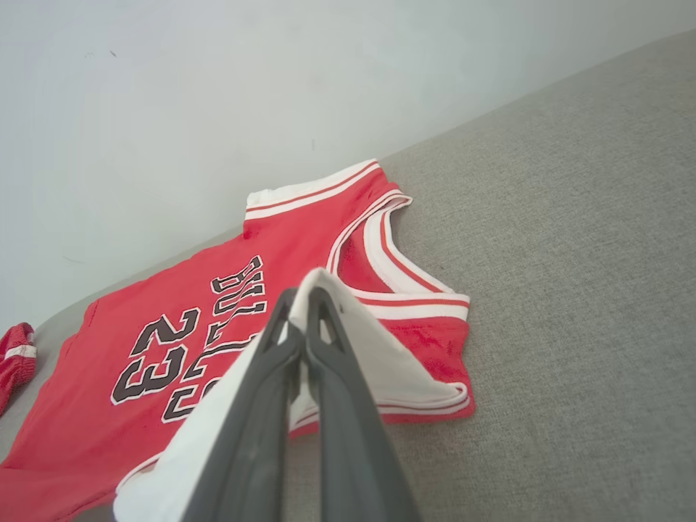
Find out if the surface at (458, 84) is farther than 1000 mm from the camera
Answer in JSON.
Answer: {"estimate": false}
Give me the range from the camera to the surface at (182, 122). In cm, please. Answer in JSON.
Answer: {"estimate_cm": 50.2}
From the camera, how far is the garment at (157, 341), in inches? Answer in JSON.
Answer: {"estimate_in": 12.0}
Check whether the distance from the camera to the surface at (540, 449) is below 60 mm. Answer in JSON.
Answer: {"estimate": false}
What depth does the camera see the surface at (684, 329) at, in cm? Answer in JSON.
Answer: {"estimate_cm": 15.6}
